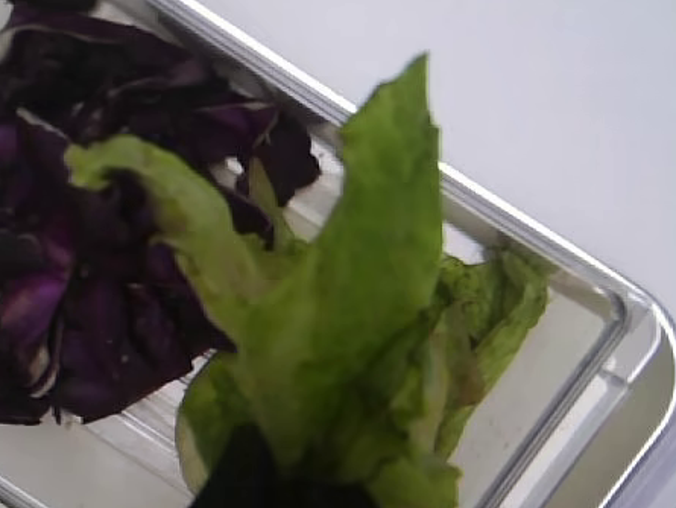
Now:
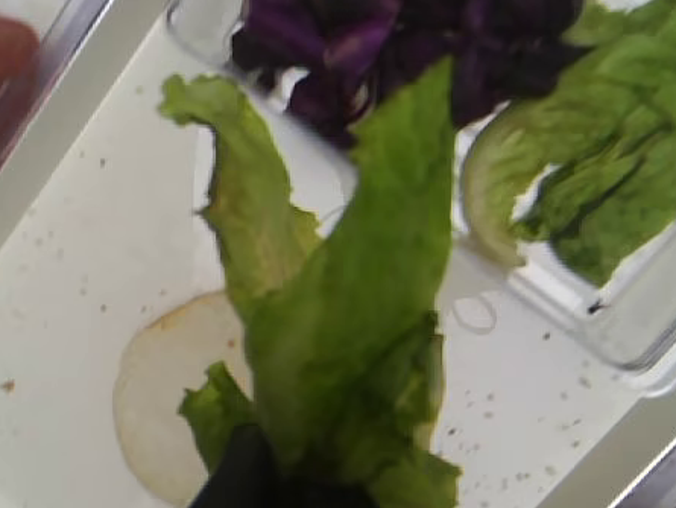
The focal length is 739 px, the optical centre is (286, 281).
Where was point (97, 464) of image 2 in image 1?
out of view
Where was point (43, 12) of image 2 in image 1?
out of view
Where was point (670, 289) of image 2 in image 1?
out of view
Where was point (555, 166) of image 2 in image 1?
hidden
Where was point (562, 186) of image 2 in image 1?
hidden
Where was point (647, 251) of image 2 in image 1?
hidden
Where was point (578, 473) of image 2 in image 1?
out of view
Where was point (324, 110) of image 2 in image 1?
out of view
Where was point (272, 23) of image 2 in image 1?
out of view
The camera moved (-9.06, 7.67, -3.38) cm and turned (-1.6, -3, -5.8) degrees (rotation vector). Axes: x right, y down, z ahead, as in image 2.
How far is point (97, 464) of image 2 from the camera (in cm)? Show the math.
In image 1: out of view, so can't triangulate
Estimated depth ~ 31.8 cm
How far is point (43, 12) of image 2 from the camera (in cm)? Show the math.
In image 1: out of view, so can't triangulate
Estimated depth ~ 29.7 cm
